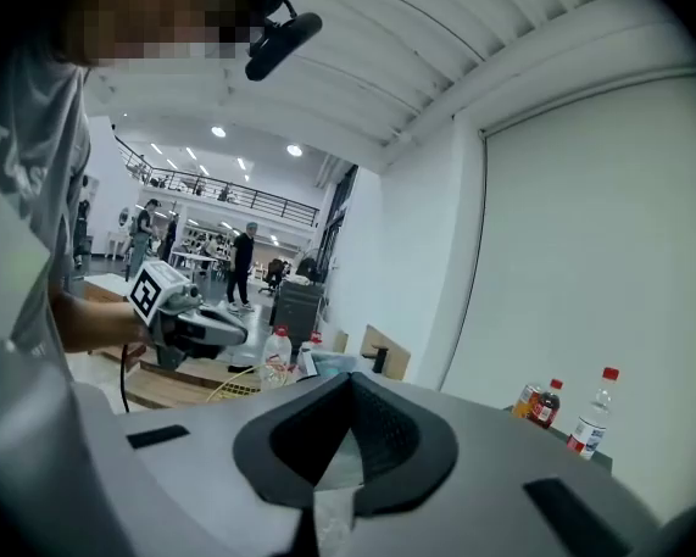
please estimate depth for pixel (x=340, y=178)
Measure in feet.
Roughly 17.5 ft.
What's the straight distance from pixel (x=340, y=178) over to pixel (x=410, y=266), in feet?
It comes to 16.9 ft.
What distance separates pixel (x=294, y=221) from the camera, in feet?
The depth is 19.4 ft.
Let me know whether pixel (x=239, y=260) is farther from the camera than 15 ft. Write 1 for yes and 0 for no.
0
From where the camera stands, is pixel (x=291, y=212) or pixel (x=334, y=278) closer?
Pixel (x=334, y=278), by the look of it.
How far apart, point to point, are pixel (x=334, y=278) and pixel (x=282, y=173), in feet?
Around 14.5 ft, point to point.
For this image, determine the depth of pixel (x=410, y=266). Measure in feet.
Close to 4.0 ft.
